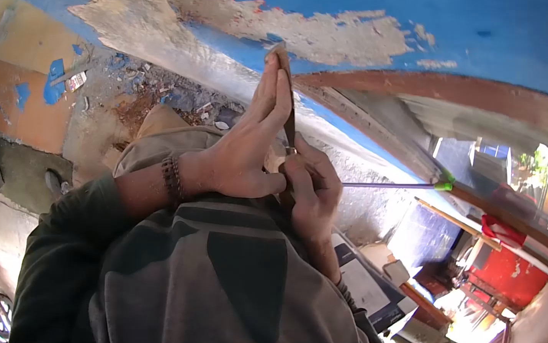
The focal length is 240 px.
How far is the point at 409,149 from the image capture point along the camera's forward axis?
1.761 ft

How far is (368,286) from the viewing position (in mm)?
1121

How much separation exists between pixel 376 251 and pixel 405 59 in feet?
6.825

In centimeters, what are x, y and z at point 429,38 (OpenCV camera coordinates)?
(9.2, -7.7, 9.9)

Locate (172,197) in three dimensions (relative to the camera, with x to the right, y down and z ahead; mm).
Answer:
(-106, 27, 230)

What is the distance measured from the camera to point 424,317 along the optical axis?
1201 mm

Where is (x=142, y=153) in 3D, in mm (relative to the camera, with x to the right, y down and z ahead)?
(-233, -32, 372)

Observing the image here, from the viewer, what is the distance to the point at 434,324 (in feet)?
3.841

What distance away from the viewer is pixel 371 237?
1.967 meters

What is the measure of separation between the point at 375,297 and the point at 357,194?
31.75 inches

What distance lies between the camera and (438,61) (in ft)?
0.376

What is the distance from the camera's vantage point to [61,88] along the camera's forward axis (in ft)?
2.517

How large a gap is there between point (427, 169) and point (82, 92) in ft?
4.828

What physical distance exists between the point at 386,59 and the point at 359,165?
4.942 feet

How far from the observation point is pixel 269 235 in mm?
243

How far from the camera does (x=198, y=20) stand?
0.229 meters
